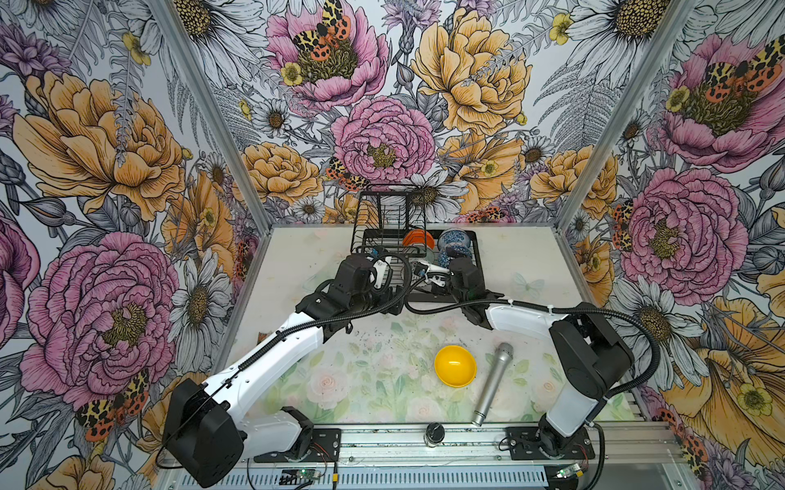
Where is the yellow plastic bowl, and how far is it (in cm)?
(454, 366), 86.5 cm
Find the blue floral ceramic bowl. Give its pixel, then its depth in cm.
(452, 235), 113.1 cm
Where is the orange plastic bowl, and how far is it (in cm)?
(427, 238), 108.8 cm
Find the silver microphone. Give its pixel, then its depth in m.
(504, 352), 0.865 m
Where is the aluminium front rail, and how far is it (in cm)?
(406, 458), 74.6 cm
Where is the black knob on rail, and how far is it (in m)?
(435, 432), 0.685 m
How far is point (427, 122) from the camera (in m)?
0.96
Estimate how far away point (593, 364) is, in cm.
48.2
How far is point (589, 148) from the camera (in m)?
1.03
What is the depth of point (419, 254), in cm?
83.0
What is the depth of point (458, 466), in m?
0.74
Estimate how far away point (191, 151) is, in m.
0.83
